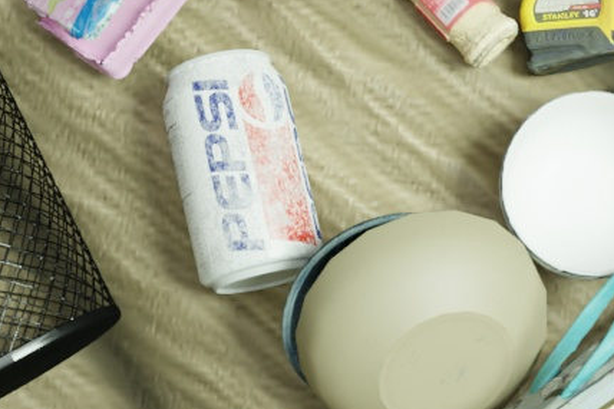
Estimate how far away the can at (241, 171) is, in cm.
80.7
